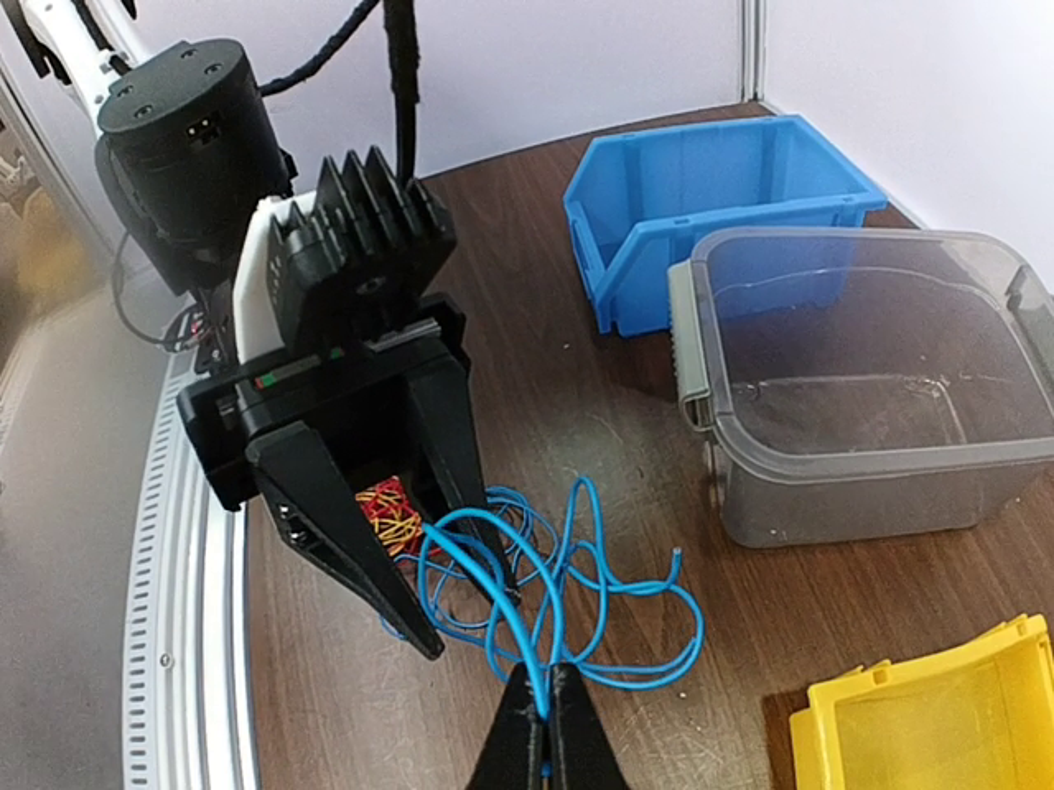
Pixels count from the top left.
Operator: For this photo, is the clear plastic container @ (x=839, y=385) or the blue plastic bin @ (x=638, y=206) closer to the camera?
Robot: The clear plastic container.
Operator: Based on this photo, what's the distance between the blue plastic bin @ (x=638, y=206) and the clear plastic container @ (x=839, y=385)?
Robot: About 25 centimetres.
